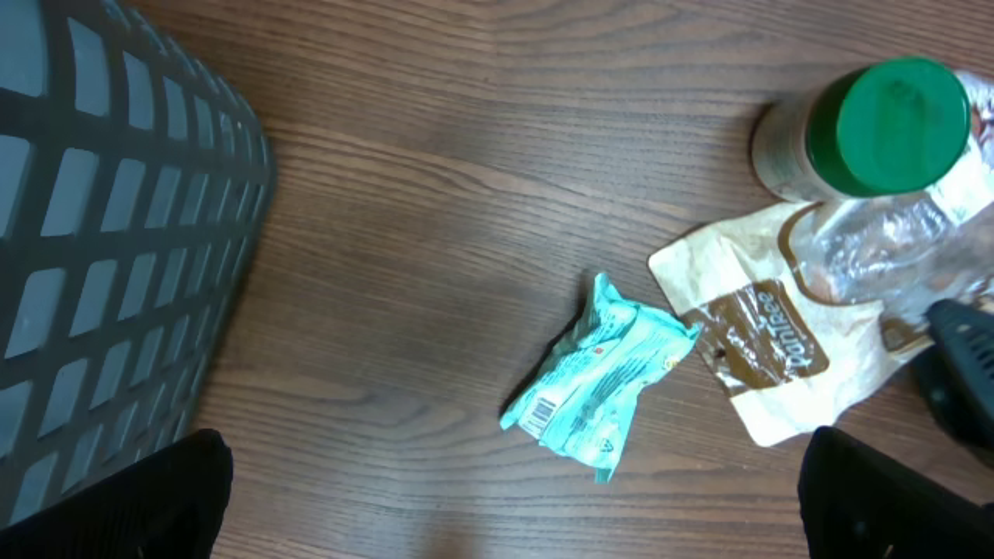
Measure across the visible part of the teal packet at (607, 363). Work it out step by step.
Real size ≈ 11.0 cm
Opposite edges: (553, 451), (645, 305)
Size in pixels = √((645 − 553)² + (451 − 305)²) = 173 px
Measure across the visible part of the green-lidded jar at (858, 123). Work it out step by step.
Real size ≈ 6.2 cm
Opposite edges: (846, 74), (877, 196)
Size in pixels = √((877 − 846)² + (196 − 74)²) = 126 px
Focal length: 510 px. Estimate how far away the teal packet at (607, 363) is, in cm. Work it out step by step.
Distance from the camera = focal length × real size ÷ size in pixels = 510 × 11.0 ÷ 173 = 32.4 cm
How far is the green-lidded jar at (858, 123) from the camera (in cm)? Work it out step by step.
Distance from the camera = focal length × real size ÷ size in pixels = 510 × 6.2 ÷ 126 = 25.1 cm
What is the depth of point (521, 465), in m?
0.349
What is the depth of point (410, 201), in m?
0.326
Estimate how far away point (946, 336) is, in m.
0.274
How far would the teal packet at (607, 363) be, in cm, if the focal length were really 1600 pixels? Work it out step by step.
Distance from the camera = focal length × real size ÷ size in pixels = 1600 × 11.0 ÷ 173 = 101.7 cm
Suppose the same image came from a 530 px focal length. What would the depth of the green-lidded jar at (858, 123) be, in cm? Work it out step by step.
Distance from the camera = focal length × real size ÷ size in pixels = 530 × 6.2 ÷ 126 = 26.1 cm
